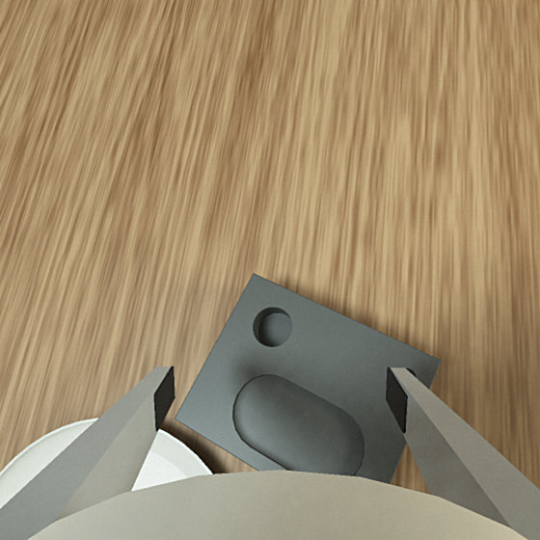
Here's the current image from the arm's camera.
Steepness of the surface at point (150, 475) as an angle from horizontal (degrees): 0°
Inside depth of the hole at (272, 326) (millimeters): 13 mm
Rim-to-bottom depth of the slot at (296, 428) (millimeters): 4 mm
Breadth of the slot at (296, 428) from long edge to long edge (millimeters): 30 mm
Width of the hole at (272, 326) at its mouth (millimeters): 18 mm
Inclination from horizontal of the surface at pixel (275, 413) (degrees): 0°
